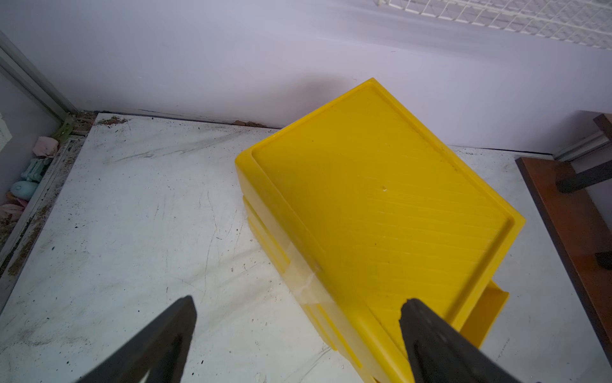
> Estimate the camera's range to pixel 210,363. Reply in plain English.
30.0 centimeters, roughly.
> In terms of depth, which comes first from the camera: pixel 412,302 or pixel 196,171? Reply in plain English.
The nearer one is pixel 412,302.
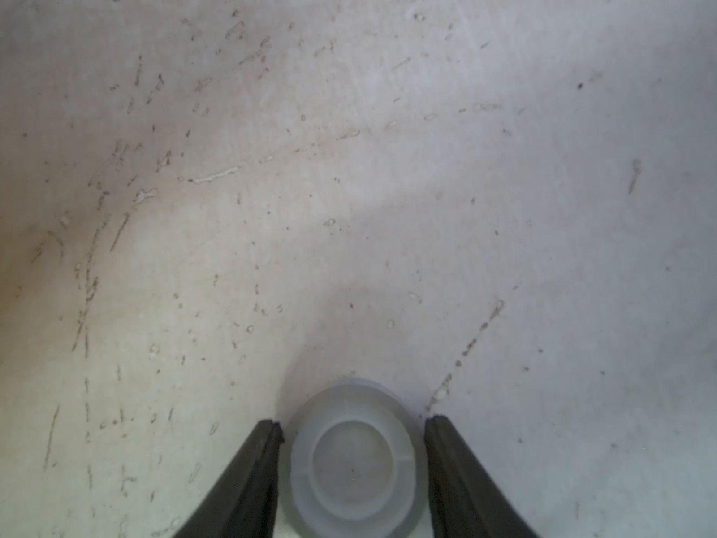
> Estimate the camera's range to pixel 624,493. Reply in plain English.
9.8 centimeters, roughly.
